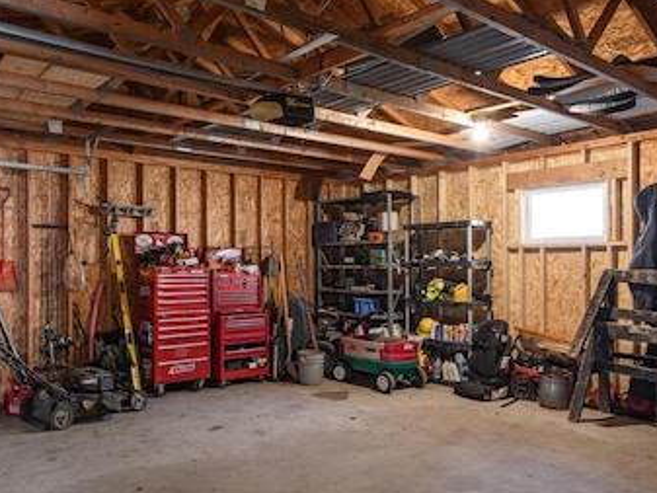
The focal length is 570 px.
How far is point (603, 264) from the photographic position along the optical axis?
6.11 metres

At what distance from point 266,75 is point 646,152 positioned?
3898 millimetres

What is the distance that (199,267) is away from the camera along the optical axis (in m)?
6.22

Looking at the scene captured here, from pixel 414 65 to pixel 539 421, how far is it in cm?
334

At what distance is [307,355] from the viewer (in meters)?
6.62

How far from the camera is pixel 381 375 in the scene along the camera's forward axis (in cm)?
626

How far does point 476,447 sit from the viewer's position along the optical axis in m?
4.39

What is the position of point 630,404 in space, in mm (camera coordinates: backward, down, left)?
(-5476, 1449, -2709)

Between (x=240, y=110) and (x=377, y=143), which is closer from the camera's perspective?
(x=240, y=110)

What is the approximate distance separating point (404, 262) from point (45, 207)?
14.0 feet

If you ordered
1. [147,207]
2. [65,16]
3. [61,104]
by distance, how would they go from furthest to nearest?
[147,207]
[61,104]
[65,16]

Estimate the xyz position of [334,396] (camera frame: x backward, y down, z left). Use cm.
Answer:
(-599, 160, -4)

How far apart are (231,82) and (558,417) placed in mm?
4116

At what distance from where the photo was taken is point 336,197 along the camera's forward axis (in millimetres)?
8283

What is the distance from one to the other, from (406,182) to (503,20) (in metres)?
4.67

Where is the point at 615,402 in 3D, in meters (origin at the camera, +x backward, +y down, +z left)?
(-5.71, 1.50, -2.69)

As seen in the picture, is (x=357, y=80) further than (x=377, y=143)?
No

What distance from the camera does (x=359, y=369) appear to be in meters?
6.56

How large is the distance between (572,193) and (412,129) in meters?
1.95

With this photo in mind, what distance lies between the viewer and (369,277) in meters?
8.03

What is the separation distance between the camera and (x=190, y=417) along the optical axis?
4.99 metres

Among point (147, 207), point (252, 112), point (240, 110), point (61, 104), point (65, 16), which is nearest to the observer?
point (65, 16)
